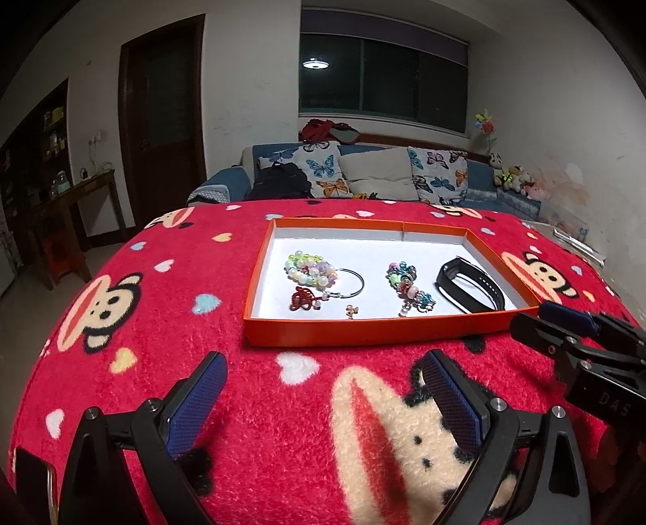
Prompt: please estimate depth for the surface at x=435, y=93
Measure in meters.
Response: 2.083 metres

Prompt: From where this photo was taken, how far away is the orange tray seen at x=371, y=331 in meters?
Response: 0.180 metres

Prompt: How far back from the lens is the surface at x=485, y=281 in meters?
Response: 0.250 metres

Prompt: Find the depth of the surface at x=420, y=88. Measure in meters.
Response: 2.055 metres

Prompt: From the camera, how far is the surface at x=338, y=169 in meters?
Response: 1.676 metres

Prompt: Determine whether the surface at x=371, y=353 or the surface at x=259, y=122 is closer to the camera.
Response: The surface at x=371, y=353

